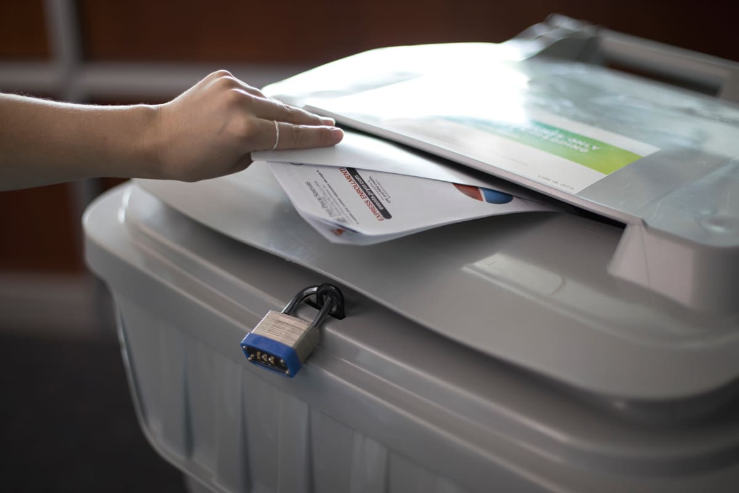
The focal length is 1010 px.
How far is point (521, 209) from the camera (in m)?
0.74
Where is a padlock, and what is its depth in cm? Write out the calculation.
Location: (290, 332)
Opposite edges: (254, 363), (339, 289)
Span in the image = √((339 - 254)² + (363 - 289)²) = 113 px
True span ≈ 7.8 cm
Depth = focal length · true span / span in the image = 1010 · 7.8 / 113 = 69.7 cm
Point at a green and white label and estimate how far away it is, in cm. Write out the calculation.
Location: (564, 145)
Opposite edges: (469, 121), (642, 156)
Span in the image = √((642 - 469)² + (156 - 121)²) = 177 px
True span ≈ 14.0 cm
Depth = focal length · true span / span in the image = 1010 · 14.0 / 177 = 79.9 cm
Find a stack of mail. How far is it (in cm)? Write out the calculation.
Location: (384, 191)
Opposite edges: (254, 156), (550, 207)
Span in the image = √((550 - 254)² + (207 - 156)²) = 300 px
True span ≈ 22.0 cm
Depth = focal length · true span / span in the image = 1010 · 22.0 / 300 = 74.1 cm
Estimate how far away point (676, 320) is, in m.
0.67
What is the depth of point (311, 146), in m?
0.77
